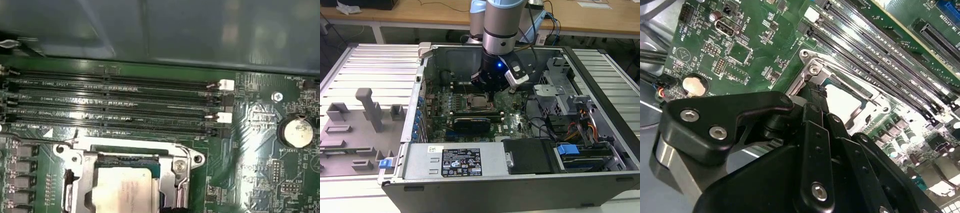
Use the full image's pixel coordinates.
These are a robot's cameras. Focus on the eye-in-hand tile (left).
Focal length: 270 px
Measured point to point, the cpu cover located at (78, 181) and the coin battery located at (296, 131) are 14.8 centimetres apart.
To fit around the coin battery located at (296, 131), the fingers should spread 2.4 centimetres.
From where the picture was taken, the coin battery located at (296, 131) is about 17.9 centimetres away.
